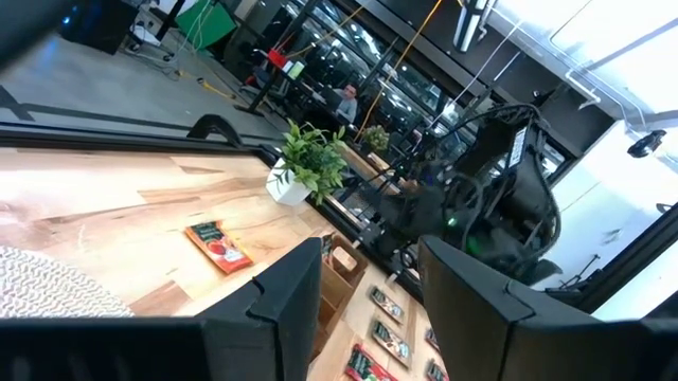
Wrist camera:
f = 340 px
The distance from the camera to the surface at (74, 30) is 261.4 cm.
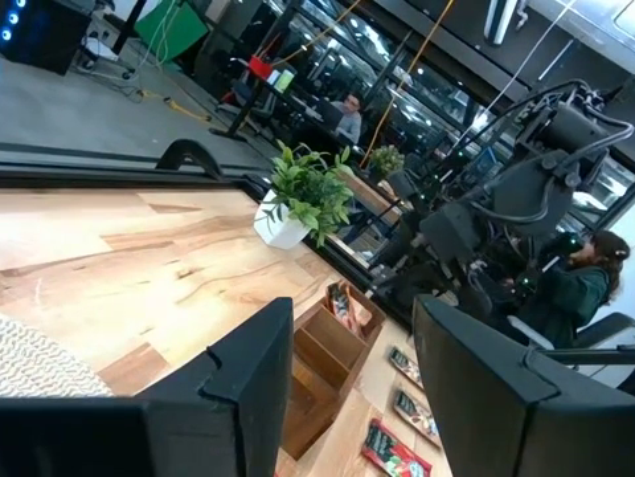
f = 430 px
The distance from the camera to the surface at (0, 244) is 32.2 cm.
